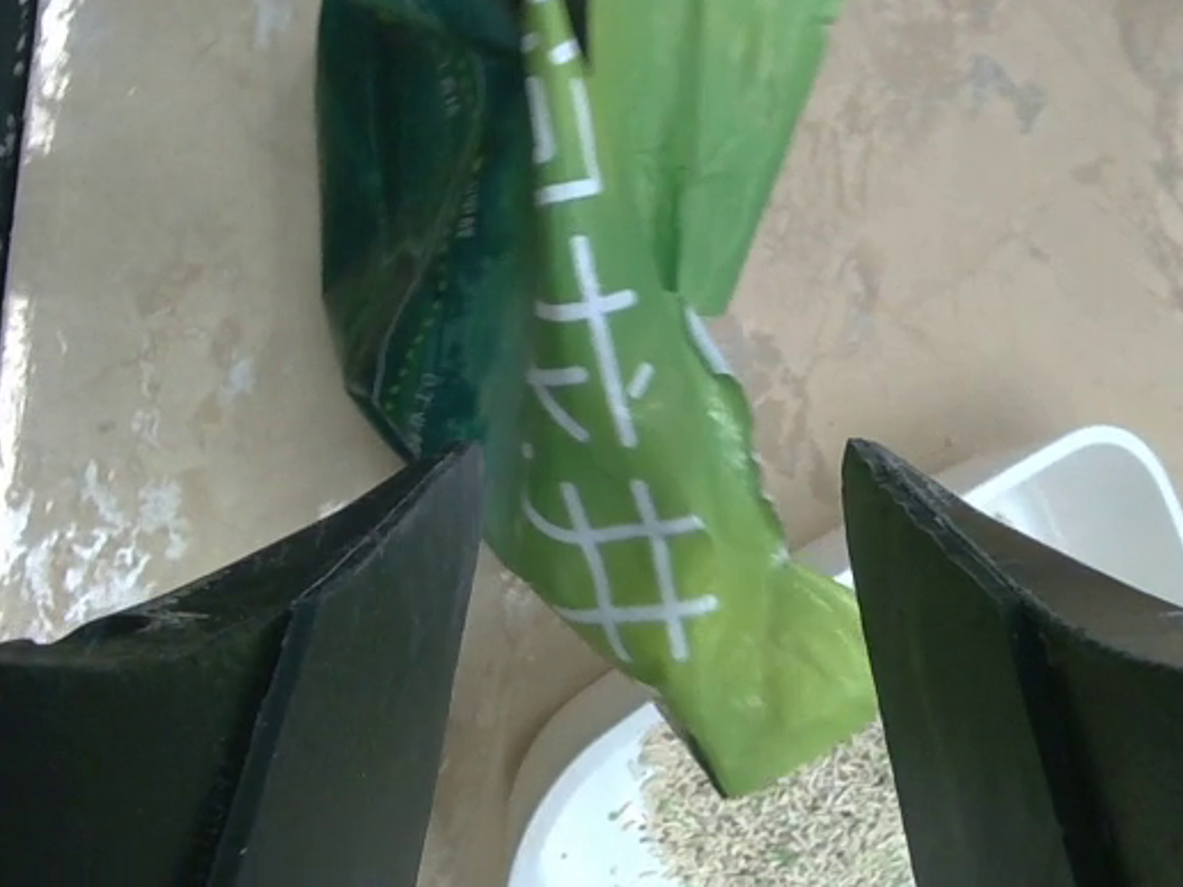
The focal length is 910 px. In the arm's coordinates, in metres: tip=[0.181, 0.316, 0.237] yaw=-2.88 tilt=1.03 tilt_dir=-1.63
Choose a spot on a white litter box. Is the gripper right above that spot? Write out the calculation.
White litter box: at (1092, 496)
Going straight down, the gripper lands at: (578, 451)
Error right in the image ≈ 0.332 m
Error up in the image ≈ -0.034 m
Image right, in the arm's axes = (cos(yaw), sin(yaw)) = (cos(-2.88), sin(-2.88)) = (-0.966, -0.259)
Image up, in the arm's axes = (-sin(yaw), cos(yaw)) = (0.259, -0.966)
Move = error right × image right + error up × image up = 0.332 × (-0.966, -0.259) + (-0.034) × (0.259, -0.966) = (-0.330, -0.053) m
Goal = tip + move = (0.181, 0.316) + (-0.330, -0.053) = (-0.149, 0.263) m
Distance to move = √((-0.330)² + (-0.053)²) = 0.334 m
Lined up (within 0.02 m)? 0.334 ≥ 0.02, so no
